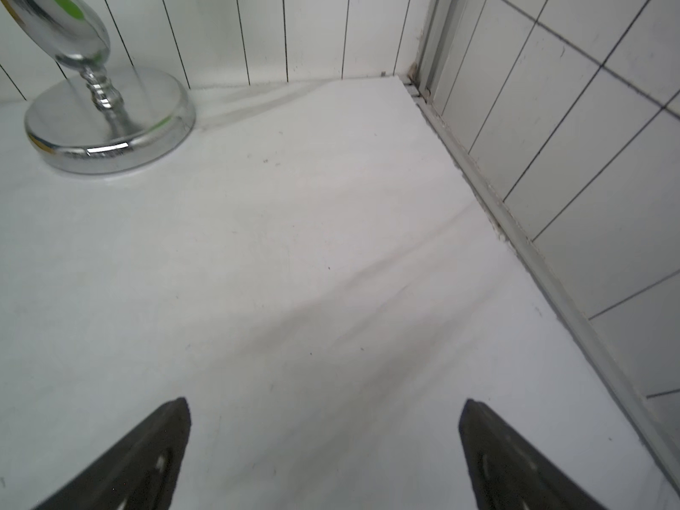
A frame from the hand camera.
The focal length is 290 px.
I need to point straight at the stand at pixel (x=110, y=127). How much left/right, how much up/down? Use inches. Return JSON. Use signs: + is right and up.
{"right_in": -7.9, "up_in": 2.7}
Along the approach direction, how far must the gripper still advance to reach the stand at pixel (x=110, y=127)? Use inches. Return JSON.
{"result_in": 8.7}
